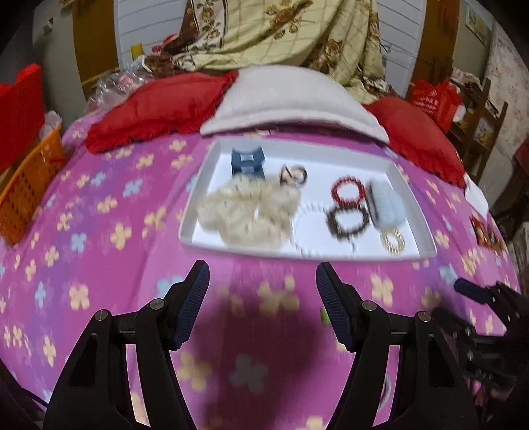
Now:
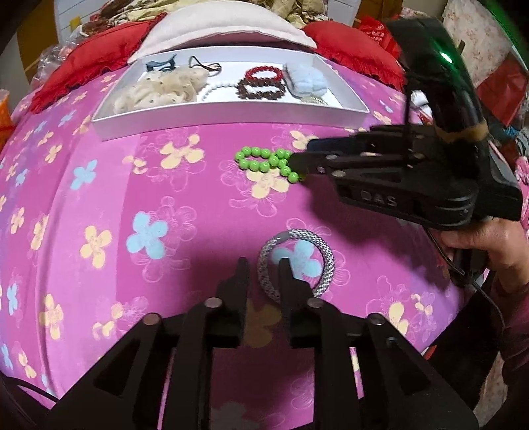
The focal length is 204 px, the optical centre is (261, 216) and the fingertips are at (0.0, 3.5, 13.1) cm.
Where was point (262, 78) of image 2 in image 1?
[348, 200]
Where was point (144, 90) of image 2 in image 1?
[237, 214]
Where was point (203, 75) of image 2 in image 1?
[296, 197]
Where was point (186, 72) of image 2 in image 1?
[281, 193]
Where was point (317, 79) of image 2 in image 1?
[399, 212]
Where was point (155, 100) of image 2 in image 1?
[250, 229]
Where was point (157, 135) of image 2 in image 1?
[251, 268]
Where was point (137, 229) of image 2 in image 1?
[238, 367]
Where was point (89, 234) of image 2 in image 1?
[185, 360]
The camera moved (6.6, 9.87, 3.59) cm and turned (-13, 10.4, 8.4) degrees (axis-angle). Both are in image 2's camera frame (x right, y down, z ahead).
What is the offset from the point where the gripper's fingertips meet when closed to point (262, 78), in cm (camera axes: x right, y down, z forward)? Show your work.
Match in image 1: (348, 200)
Lens distortion: too large to triangulate
Estimated depth ~ 24.7 cm
Right of the camera ~ 0.2 cm
Down from the camera ~ -20.1 cm
From the fingertips = (right, down, depth) - fingertips = (0.2, -20.1, 24.7) - (0.0, 3.5, 13.1) = (0.2, -23.6, 11.6) cm
Between the fingers? no
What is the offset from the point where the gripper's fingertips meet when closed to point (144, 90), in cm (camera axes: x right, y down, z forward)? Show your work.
Match in image 1: (237, 214)
Lens distortion: too large to triangulate
Estimated depth ~ 17.2 cm
Right of the camera ~ -13.4 cm
Down from the camera ~ -14.4 cm
From the fingertips = (right, down, depth) - fingertips = (-13.4, -14.4, 17.2) - (0.0, 3.5, 13.1) = (-13.4, -17.9, 4.1) cm
Between the fingers? no
